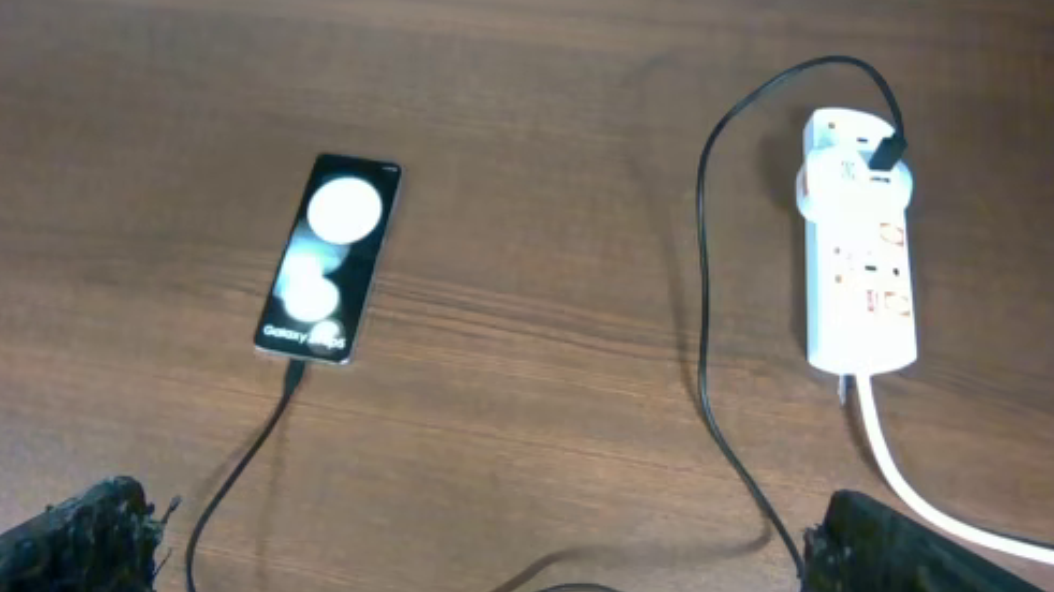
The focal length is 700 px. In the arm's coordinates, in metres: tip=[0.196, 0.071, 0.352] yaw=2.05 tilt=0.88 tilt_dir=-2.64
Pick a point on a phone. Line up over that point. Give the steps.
Phone: pixel (320, 286)
Going straight down, the gripper lands at: (505, 583)
Error right in the picture ~ -0.133 m
Error up in the picture ~ 0.197 m
Picture right, in the arm's axes = (cos(yaw), sin(yaw)) = (cos(2.05), sin(2.05)) = (-0.461, 0.887)
Picture up, in the arm's axes = (-sin(yaw), cos(yaw)) = (-0.887, -0.461)
Move = error right * picture right + error up * picture up = -0.133 * (-0.461, 0.887) + 0.197 * (-0.887, -0.461) = (-0.113, -0.209) m
Target = tip + move = (0.196, 0.071) + (-0.113, -0.209) = (0.083, -0.138) m
Distance to move = sqrt((-0.113)**2 + (-0.209)**2) = 0.238 m
Lined up before moving (within 0.02 m)? 0.238 >= 0.02, so no
